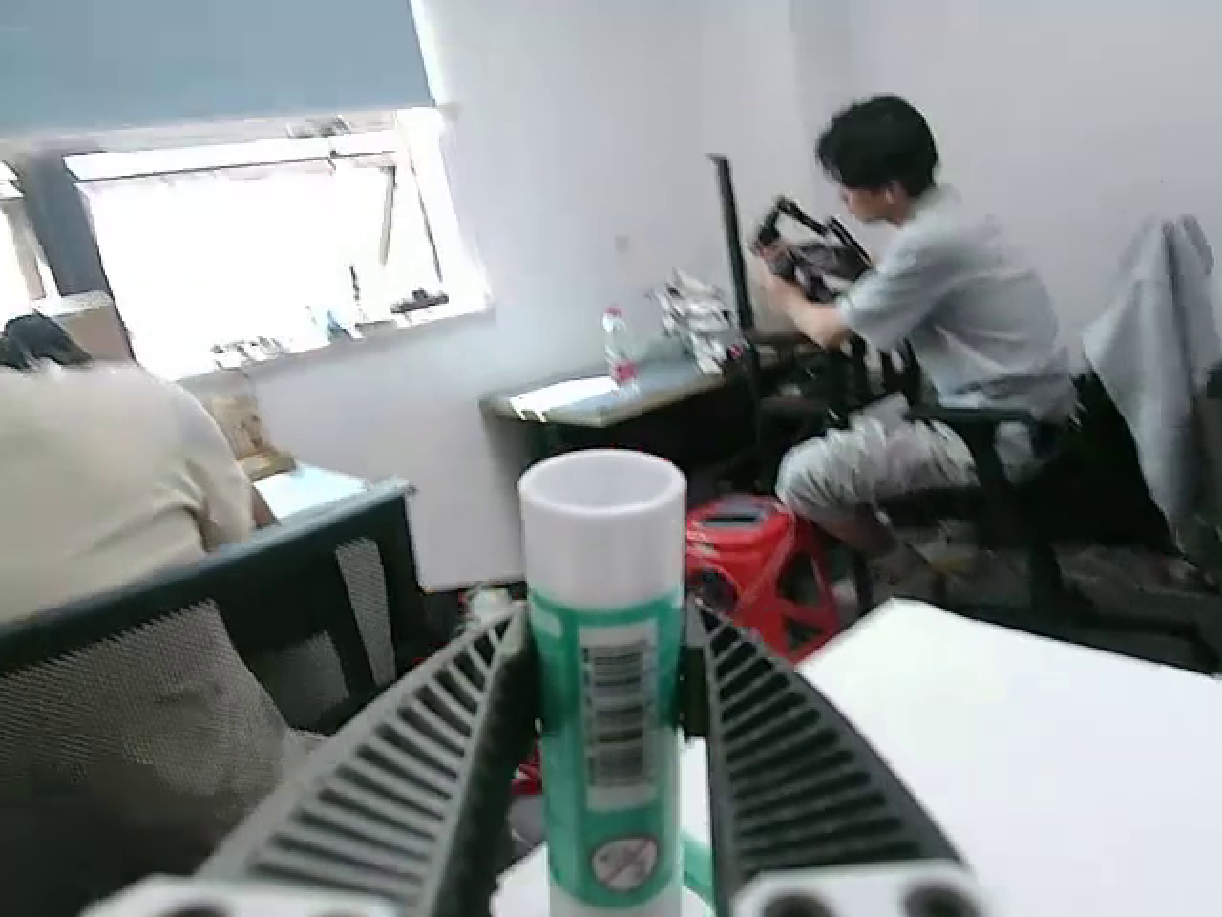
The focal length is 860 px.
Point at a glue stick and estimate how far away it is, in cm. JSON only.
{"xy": [606, 669], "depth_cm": 11.3}
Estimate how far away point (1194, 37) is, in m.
2.10
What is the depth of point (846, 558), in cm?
230.2
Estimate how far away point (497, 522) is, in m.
2.62
